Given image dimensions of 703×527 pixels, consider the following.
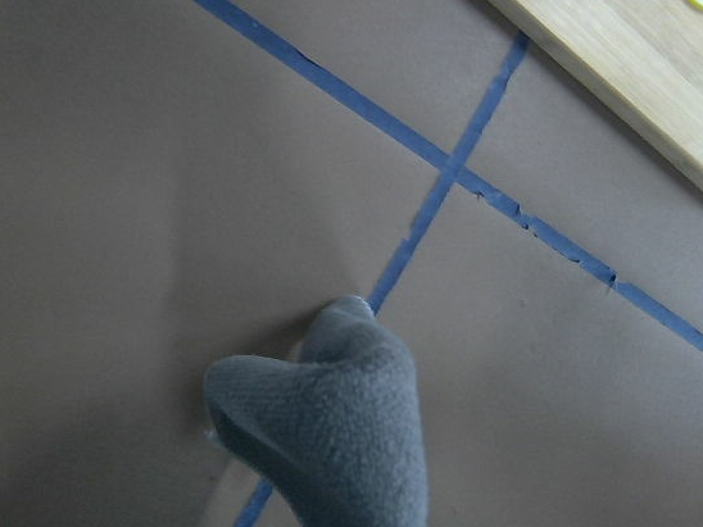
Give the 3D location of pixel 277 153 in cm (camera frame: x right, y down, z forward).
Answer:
(-3.7, -5.6, 30.0)

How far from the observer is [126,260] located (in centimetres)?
28.5

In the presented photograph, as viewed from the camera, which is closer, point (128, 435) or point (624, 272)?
point (128, 435)

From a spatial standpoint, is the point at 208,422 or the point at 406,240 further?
the point at 406,240

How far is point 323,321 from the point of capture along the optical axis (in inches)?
11.93

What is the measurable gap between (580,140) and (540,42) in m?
0.061

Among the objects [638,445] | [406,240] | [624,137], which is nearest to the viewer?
[406,240]

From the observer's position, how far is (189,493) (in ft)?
0.995

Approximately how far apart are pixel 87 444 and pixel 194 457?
0.167 ft

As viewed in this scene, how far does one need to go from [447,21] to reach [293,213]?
133 millimetres

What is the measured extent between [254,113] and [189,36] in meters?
0.046

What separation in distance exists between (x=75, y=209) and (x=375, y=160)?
0.487 feet

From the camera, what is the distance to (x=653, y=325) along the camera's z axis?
0.375 metres

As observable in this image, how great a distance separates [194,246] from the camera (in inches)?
11.54

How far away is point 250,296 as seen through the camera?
0.303 meters

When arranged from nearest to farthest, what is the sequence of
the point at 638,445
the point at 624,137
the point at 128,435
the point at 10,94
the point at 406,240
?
the point at 10,94 < the point at 128,435 < the point at 406,240 < the point at 624,137 < the point at 638,445

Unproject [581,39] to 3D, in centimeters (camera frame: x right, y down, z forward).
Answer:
(12.6, -12.3, 32.6)

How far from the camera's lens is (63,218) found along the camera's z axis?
276 mm

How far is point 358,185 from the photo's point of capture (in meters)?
0.314

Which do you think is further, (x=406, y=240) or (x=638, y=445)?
(x=638, y=445)

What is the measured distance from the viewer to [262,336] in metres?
0.307

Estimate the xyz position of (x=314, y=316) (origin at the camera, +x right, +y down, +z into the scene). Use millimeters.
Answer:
(-19, 28, 313)

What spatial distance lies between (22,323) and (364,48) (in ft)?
0.700
